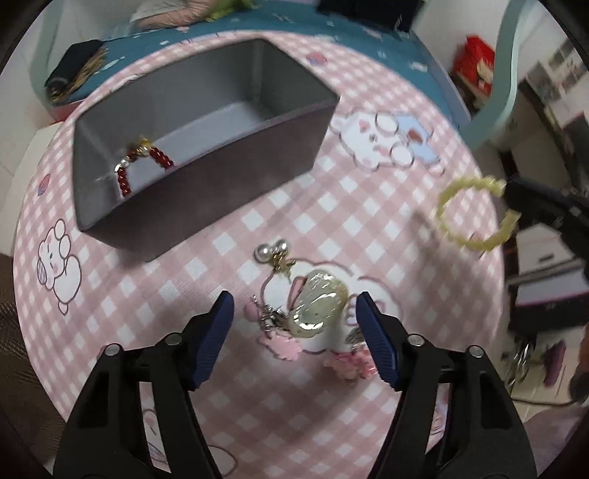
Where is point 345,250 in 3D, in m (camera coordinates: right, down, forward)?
(0.034, 0.009, 0.149)

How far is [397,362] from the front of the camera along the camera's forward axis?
2.54 inches

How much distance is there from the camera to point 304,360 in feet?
0.409

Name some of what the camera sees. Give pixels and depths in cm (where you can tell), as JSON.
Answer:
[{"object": "grey box", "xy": [206, 122], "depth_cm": 16.0}, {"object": "red bead bracelet", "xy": [142, 162]}]

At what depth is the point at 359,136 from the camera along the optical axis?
0.593ft

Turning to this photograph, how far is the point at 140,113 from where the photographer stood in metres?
0.117

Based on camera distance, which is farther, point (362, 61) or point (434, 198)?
point (362, 61)

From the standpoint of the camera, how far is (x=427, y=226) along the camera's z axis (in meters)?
0.166

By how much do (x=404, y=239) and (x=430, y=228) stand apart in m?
0.034

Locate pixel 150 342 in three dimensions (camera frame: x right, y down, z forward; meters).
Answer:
(-0.092, 0.068, 0.112)

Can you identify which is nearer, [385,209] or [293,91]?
[293,91]

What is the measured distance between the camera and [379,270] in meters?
0.148

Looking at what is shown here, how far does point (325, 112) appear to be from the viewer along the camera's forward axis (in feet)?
0.344

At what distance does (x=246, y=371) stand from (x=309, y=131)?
14.3 cm

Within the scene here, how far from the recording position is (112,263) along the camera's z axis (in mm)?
120

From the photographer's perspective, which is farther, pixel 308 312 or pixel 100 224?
pixel 308 312

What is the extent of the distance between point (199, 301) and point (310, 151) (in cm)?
11.5

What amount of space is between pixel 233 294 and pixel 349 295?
0.073 m
